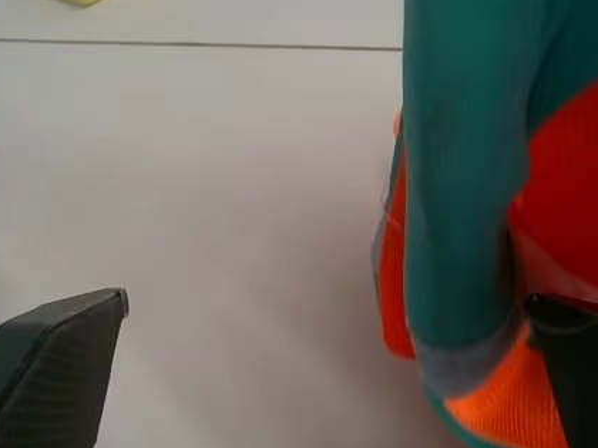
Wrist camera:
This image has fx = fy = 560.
What's the range from the camera to pixel x=506, y=88? Tell me briefly.
Looking through the camera, pixel x=506, y=88 is about 6.9 cm away.
Give the depth of pixel x=417, y=199 relative to the camera. Tell me briefly.
The estimated depth of pixel x=417, y=199 from the camera is 7.8 cm.
what's the real distance pixel x=476, y=320 to pixel x=491, y=337
Tell me briefly.
The distance of pixel x=476, y=320 from pixel x=491, y=337 is about 0.6 cm.
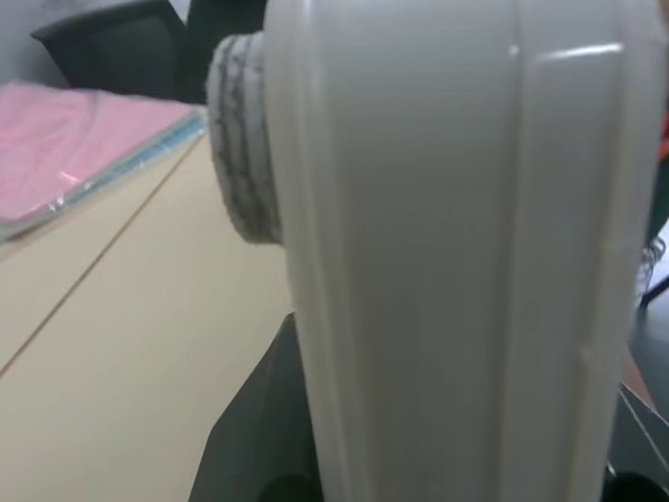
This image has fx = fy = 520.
What's the range from the camera to pixel x=25, y=359? Tell me briefly.
Looking through the camera, pixel x=25, y=359 is about 32.1 cm away.
Give the depth of pixel x=37, y=137 relative to the camera. Tell me briefly.
The estimated depth of pixel x=37, y=137 from the camera is 54.3 cm.
what's the real distance pixel x=166, y=199 to pixel x=21, y=144
Tell me briefly.
The distance of pixel x=166, y=199 from pixel x=21, y=144 is about 17.2 cm.
